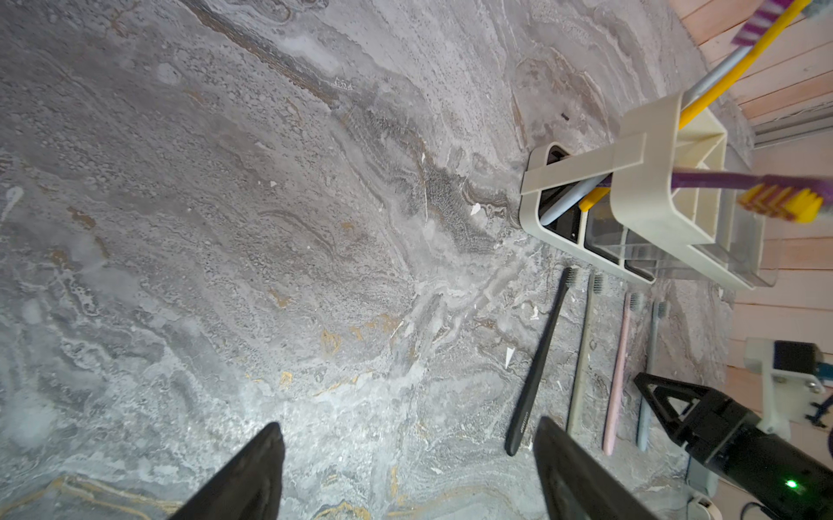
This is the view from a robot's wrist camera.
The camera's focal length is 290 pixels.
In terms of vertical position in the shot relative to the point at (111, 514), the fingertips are further up.
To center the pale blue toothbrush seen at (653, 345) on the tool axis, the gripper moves 32.4 cm to the right and 17.4 cm down.
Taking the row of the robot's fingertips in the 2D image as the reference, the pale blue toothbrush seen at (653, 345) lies above it.
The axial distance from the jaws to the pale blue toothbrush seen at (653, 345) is 23.7 cm.
